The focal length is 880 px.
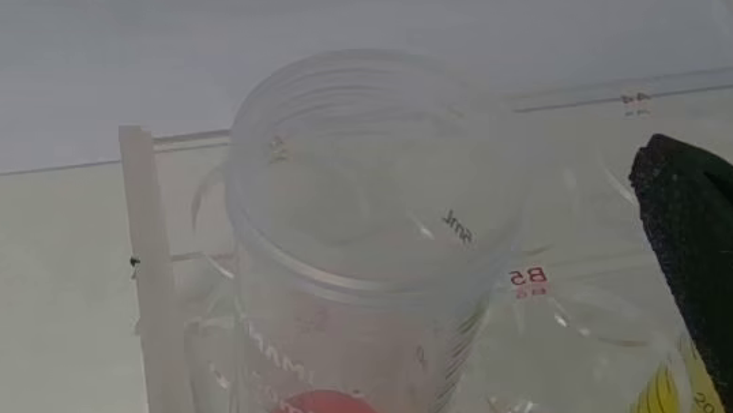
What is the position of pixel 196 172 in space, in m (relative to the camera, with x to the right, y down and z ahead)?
(-0.050, -0.010, 0.254)

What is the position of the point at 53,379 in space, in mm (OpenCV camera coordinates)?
(-76, 42, 206)

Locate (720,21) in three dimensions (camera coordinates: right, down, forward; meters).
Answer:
(0.120, -0.064, 0.326)

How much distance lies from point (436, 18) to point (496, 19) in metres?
0.020

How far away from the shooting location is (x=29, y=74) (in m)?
0.269

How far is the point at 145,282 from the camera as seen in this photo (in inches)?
8.92

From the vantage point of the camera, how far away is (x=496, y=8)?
0.317m

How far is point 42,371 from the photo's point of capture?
0.677ft

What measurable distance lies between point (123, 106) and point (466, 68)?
4.41 inches

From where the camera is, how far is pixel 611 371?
22.6 centimetres

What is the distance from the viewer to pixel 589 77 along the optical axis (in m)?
0.298

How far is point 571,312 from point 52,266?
136mm

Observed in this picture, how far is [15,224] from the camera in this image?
9.23 inches

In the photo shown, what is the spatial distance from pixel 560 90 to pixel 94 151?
0.148m

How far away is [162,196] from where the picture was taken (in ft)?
0.806

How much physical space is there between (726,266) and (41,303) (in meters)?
0.169

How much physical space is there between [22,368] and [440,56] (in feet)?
0.549

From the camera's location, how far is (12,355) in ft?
0.682
